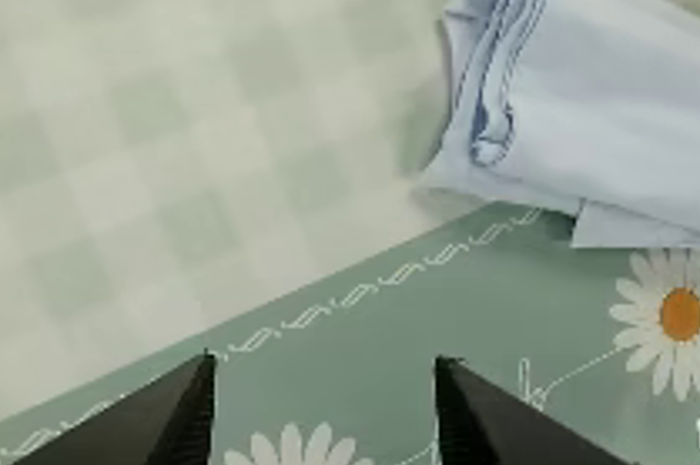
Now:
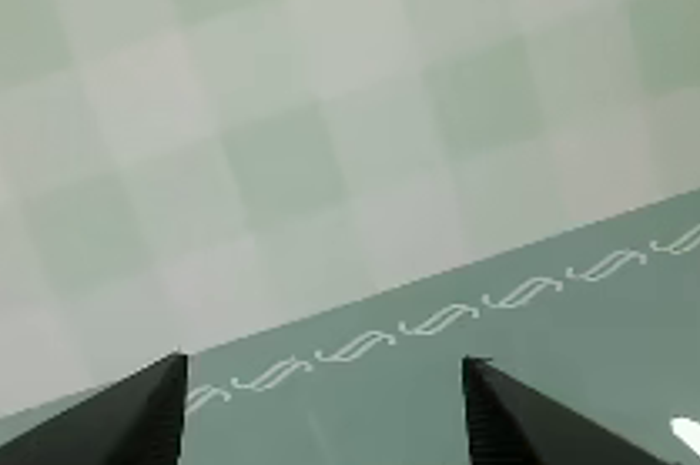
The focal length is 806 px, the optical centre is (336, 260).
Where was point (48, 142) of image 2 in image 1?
[46, 220]
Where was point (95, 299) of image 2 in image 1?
[79, 325]
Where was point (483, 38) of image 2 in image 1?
[314, 142]
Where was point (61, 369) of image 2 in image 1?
[56, 378]
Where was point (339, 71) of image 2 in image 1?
[230, 166]
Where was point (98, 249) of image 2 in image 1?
[81, 290]
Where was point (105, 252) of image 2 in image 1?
[85, 291]
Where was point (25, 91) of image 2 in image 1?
[30, 189]
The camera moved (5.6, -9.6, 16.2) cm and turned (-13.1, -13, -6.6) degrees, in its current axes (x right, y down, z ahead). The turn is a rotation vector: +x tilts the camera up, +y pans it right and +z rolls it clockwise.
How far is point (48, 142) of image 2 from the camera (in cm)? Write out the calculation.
In image 1: (46, 220)
Lens distortion: small
Without the rotation = (46, 220) rotated by (13.1, 13, 6.6) degrees = (250, 14)
Parallax in x = 250 - 48 = 202 px
Pixels from centre = 250 - 336 = -86 px
Depth = (focal length × move right - pixels from centre × move ahead) / parallax = (806 × 5.6 - (-86) × 16.2) / 202 = (4513.6 - (-1393.2)) / 202 = 5906.8 / 202 = 29.2 cm
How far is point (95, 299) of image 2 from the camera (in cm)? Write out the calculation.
In image 1: (79, 325)
Lens distortion: small
Without the rotation = (79, 325) rotated by (13.1, 13, 6.6) degrees = (274, 122)
Parallax in x = 274 - 95 = 179 px
Pixels from centre = 274 - 336 = -62 px
Depth = (focal length × move right - pixels from centre × move ahead) / parallax = (806 × 5.6 - (-62) × 16.2) / 179 = (4513.6 - (-1004.4)) / 179 = 5518 / 179 = 30.8 cm
